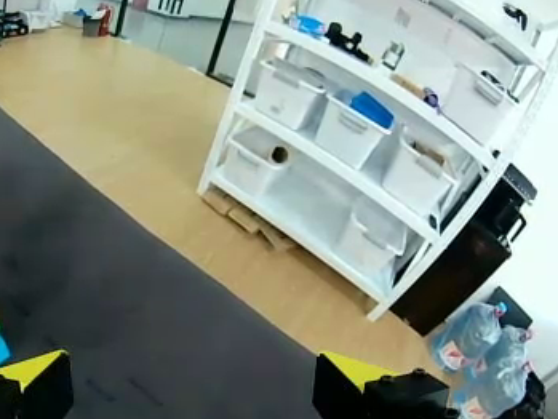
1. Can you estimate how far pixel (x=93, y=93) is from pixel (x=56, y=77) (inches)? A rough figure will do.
Roughly 17 in.
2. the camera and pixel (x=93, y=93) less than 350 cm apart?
Yes.
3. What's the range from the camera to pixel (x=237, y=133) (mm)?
Roughly 1656 mm.
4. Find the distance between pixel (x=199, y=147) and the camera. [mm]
Roughly 2159 mm.
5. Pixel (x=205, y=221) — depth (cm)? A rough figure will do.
Roughly 165 cm.
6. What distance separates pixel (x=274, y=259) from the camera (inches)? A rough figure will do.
Roughly 65 in.
